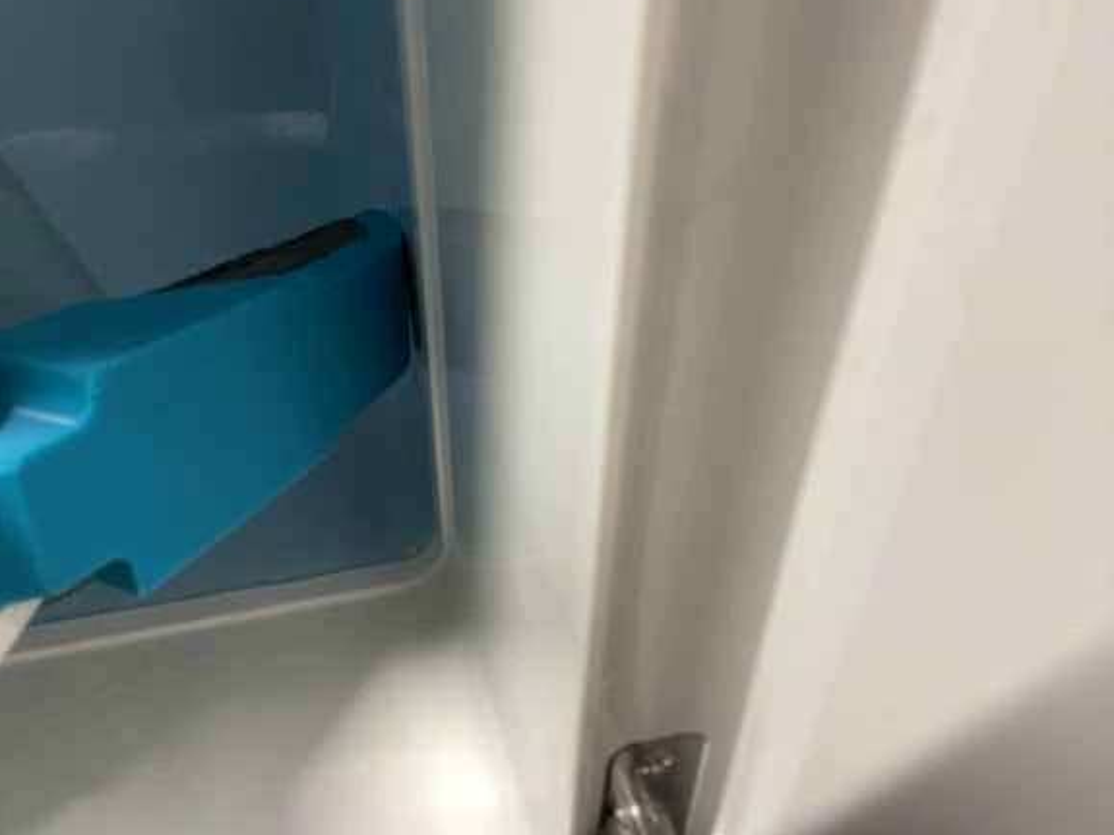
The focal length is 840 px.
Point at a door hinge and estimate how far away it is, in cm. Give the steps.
Location: (649, 799)
Endpoints: (603, 793), (689, 806)
Apparent size = √((689 - 603)² + (806 - 793)²) = 87 px
Actual size ≈ 1.0 cm
Distance from the camera = focal length × actual size / apparent size = 840 × 1.0 / 87 = 9.7 cm
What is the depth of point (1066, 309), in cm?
4.6
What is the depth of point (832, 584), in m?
0.067
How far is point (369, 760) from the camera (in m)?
0.150
